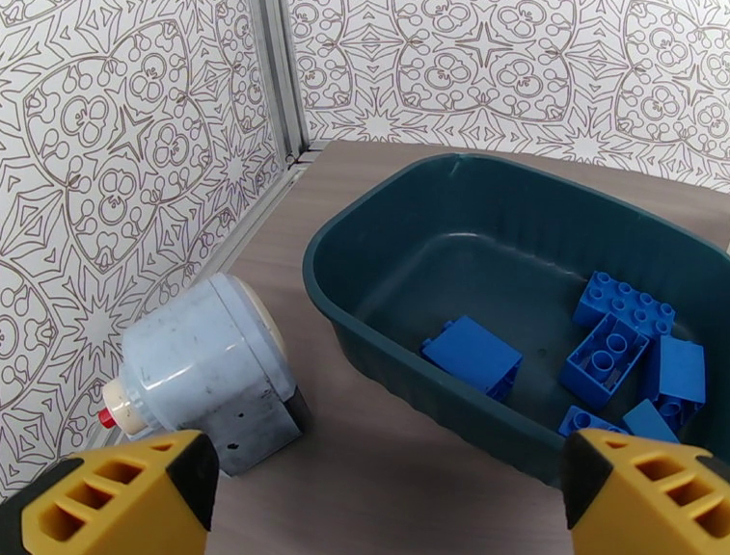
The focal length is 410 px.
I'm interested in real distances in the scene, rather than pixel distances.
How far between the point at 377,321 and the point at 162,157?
22.5cm

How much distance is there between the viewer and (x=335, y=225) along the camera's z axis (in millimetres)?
216

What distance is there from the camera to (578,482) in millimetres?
80

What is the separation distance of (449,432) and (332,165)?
0.986 feet

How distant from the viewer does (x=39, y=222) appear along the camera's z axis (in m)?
0.195

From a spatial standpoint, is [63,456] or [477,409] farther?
[63,456]

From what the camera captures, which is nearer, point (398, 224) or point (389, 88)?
point (398, 224)

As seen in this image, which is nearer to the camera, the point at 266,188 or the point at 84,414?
the point at 84,414

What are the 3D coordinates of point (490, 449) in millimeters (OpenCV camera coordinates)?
(59, 82, 174)

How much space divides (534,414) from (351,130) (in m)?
0.384

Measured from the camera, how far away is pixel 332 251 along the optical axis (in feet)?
0.712

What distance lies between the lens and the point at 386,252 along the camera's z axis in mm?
257

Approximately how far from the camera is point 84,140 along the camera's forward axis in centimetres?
21.8

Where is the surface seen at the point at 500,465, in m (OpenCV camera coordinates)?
(0.066, 0.093, 0.175)

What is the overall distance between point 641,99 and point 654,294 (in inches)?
10.22

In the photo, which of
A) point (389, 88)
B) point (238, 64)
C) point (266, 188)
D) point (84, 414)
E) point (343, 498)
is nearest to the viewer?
point (343, 498)

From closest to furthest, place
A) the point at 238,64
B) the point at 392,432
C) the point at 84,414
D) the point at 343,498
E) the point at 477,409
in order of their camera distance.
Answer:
the point at 477,409 → the point at 343,498 → the point at 392,432 → the point at 84,414 → the point at 238,64

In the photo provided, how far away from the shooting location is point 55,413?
21.2cm

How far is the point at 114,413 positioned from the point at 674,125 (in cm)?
53.2

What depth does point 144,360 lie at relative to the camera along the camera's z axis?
13.4 centimetres

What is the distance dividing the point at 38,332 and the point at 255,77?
338 millimetres

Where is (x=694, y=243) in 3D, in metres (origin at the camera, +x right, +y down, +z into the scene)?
(0.190, -0.019, 0.172)

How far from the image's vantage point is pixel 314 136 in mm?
483
